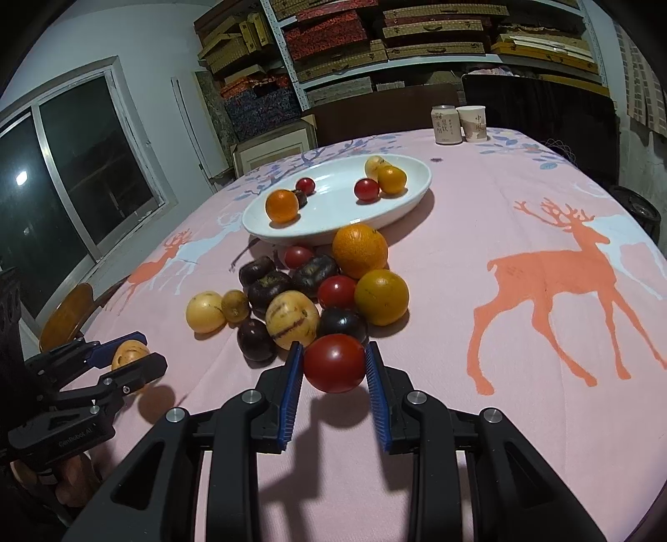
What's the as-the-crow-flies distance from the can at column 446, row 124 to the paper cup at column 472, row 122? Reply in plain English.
They're about 2.5 in apart.
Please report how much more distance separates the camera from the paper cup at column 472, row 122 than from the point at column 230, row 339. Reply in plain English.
8.5 in.
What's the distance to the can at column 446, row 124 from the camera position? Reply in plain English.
I'd estimate 17.5 in.
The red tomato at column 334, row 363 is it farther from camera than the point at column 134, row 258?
no
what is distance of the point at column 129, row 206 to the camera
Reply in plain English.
Around 42.6 in.
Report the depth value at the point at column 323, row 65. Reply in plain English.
Roughly 41.2 in.
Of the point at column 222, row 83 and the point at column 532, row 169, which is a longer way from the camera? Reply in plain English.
I think the point at column 222, row 83.
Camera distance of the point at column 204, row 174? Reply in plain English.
Close to 56.6 in.
